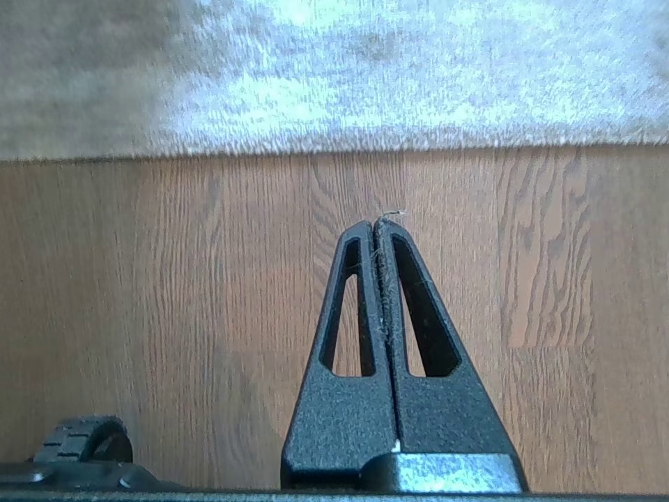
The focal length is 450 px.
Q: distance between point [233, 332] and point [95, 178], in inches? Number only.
11

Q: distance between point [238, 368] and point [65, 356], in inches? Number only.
10

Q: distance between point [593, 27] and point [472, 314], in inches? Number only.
17

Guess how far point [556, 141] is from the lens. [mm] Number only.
599

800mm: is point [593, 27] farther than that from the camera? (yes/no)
no

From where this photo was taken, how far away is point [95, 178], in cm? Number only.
63

